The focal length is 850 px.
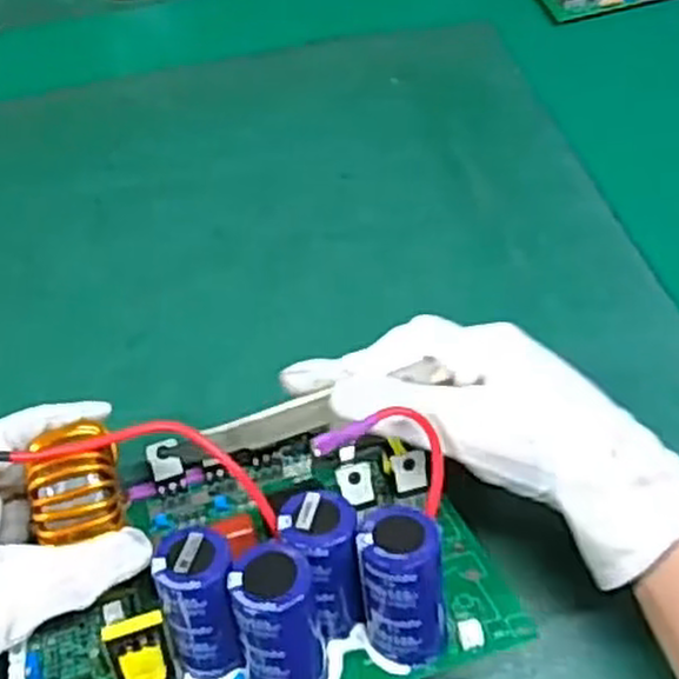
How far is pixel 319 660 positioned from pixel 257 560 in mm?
46

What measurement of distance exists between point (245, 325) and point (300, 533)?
16.6cm

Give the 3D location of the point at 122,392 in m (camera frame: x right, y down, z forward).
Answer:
(-0.113, 0.027, 0.439)

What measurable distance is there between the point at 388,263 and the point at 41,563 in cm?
25.5

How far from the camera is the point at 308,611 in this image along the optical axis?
12.75 inches

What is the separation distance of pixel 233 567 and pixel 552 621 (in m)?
0.173

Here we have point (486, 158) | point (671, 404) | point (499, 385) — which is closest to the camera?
point (499, 385)

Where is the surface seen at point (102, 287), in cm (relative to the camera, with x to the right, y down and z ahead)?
(-13.5, -2.9, 47.3)

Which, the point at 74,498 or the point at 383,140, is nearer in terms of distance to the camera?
the point at 74,498

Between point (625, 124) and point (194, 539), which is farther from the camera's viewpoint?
point (625, 124)

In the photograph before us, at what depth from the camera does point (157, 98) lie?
1.806 feet

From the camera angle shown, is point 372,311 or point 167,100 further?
point 167,100

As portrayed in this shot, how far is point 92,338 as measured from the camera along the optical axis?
0.454 m

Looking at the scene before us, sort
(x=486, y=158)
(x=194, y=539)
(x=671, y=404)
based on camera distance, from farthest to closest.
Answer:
(x=486, y=158) → (x=671, y=404) → (x=194, y=539)

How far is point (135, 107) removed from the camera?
1.787 feet

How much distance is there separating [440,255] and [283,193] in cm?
10.4

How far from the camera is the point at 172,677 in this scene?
0.339 metres

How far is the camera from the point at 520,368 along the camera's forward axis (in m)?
0.385

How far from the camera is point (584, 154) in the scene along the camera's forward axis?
550 millimetres

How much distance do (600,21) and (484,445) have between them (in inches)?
14.92

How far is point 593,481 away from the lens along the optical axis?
1.210 ft

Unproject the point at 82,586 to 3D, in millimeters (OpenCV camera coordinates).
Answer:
(-104, 98, 347)

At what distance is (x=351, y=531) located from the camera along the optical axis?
1.087 ft
